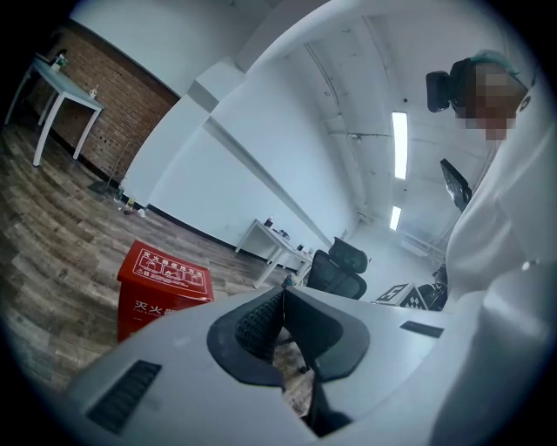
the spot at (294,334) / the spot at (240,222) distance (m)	2.32
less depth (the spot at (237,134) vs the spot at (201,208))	spot at (237,134)
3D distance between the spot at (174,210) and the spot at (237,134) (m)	1.38
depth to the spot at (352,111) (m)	1.76
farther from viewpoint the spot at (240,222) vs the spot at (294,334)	spot at (240,222)
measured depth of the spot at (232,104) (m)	1.33
